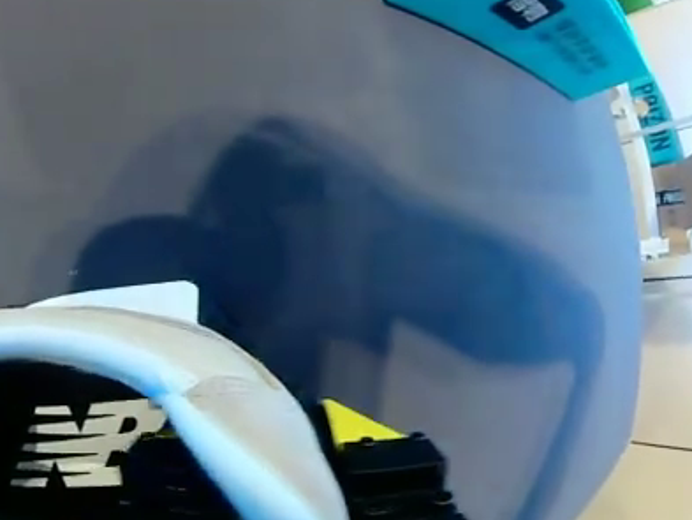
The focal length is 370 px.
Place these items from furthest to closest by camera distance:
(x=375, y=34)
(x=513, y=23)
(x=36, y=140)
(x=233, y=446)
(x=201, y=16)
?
(x=513, y=23), (x=375, y=34), (x=201, y=16), (x=36, y=140), (x=233, y=446)

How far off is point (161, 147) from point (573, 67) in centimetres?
43.4

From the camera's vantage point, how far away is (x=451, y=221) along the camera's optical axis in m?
0.237

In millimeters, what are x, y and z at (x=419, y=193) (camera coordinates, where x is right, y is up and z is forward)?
(46, 41, 223)

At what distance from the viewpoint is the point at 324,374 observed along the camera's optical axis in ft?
0.585

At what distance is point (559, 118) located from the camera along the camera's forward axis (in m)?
0.378

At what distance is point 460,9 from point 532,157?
151 millimetres

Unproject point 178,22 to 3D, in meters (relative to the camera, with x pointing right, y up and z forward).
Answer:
(-0.081, 0.125, 0.149)

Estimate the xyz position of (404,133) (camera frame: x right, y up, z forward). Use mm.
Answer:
(38, 79, 221)

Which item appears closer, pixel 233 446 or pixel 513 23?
pixel 233 446

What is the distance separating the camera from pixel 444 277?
23.0 cm

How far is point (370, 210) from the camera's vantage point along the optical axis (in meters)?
0.201

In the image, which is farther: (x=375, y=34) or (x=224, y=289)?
(x=375, y=34)

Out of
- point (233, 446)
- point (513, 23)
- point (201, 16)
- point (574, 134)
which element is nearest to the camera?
point (233, 446)

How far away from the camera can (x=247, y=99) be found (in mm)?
167

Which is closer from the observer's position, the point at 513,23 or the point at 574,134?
the point at 513,23

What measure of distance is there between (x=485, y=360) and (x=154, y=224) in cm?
23.0

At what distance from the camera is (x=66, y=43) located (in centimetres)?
11.6

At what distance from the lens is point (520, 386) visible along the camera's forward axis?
0.912 feet

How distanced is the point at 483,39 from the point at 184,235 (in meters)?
0.314

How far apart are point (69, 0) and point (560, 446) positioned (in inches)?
22.33

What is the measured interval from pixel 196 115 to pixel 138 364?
0.413ft

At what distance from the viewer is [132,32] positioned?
135mm
